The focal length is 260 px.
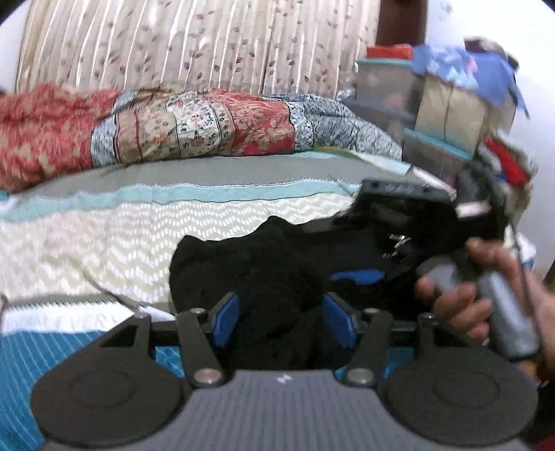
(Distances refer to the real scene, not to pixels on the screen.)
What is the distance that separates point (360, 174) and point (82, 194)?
0.755 m

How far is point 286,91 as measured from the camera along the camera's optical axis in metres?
1.340

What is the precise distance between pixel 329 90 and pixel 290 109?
76.8 cm

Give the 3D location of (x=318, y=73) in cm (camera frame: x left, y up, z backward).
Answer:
(-20.4, 99.9, -132.5)

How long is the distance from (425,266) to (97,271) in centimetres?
34.9

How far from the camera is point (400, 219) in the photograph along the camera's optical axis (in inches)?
6.54

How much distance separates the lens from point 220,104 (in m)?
0.743

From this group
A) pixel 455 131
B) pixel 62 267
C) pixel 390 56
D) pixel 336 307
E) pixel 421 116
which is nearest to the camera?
pixel 336 307

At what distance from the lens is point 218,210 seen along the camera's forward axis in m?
0.467

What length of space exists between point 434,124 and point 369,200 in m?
1.024

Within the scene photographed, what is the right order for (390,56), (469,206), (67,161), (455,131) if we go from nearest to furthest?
1. (469,206)
2. (67,161)
3. (455,131)
4. (390,56)

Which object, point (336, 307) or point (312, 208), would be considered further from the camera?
point (312, 208)

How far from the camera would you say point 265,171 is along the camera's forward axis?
2.198 feet

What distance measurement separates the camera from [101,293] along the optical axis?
0.785 ft

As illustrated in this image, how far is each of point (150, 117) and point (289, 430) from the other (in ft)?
2.750

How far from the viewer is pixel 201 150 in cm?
69.9

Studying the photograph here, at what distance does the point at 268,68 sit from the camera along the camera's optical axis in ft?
3.966

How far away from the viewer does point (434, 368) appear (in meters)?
0.056

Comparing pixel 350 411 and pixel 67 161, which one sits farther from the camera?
pixel 67 161

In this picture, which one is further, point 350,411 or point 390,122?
point 390,122

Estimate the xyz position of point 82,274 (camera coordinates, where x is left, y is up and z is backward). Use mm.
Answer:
(257, -45, -254)

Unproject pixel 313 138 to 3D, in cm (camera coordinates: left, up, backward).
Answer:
(-10.0, 35.2, -86.0)

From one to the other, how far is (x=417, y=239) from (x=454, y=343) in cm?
11.3
